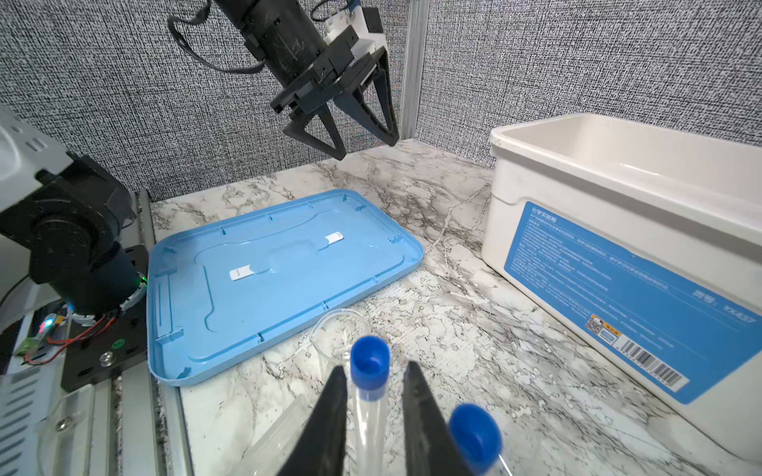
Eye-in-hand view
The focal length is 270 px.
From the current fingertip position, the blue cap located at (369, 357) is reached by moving 0.1 cm to the right, 0.3 cm up and 0.6 cm forward.
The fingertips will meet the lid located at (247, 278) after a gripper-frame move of 15.7 cm to the left, 12.3 cm down and 22.4 cm forward.
